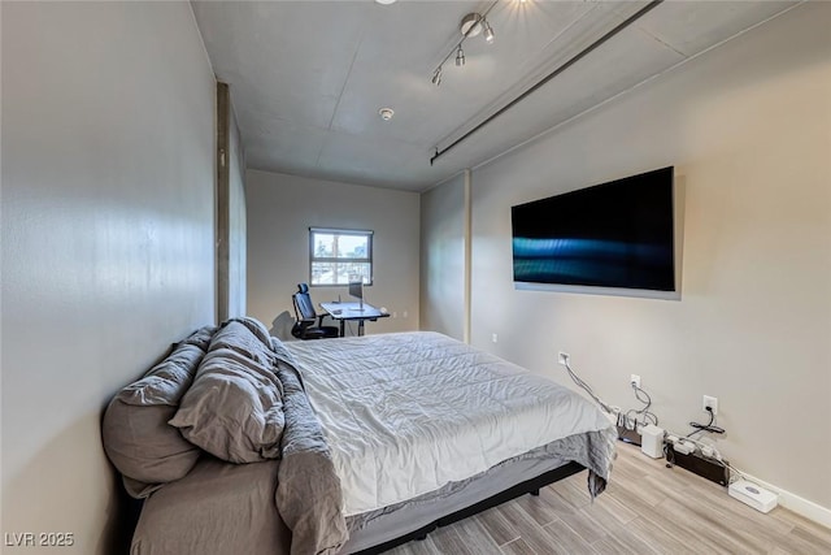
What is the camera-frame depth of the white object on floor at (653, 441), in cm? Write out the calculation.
Edges: (652, 424), (652, 458)
Actual span parallel to the image plane ≈ 24.8 cm
Span in pixels = 458 − 424 = 34 px
Focal length ≈ 320 px
Distance = focal length × actual span ÷ span in pixels = 320 × 24.8 ÷ 34 = 233.4 cm
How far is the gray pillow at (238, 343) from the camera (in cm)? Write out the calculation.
Edges: (210, 341), (275, 358)
Actual span parallel to the image plane ≈ 35.0 cm
Span in pixels = √((275 − 210)² + (358 − 341)²) = 67 px
Distance = focal length × actual span ÷ span in pixels = 320 × 35.0 ÷ 67 = 167.2 cm
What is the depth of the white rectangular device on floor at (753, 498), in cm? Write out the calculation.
Edges: (729, 484), (776, 507)
Actual span parallel to the image plane ≈ 30.5 cm
Span in pixels = √((776 − 729)² + (507 − 484)²) = 52 px
Distance = focal length × actual span ÷ span in pixels = 320 × 30.5 ÷ 52 = 187.7 cm
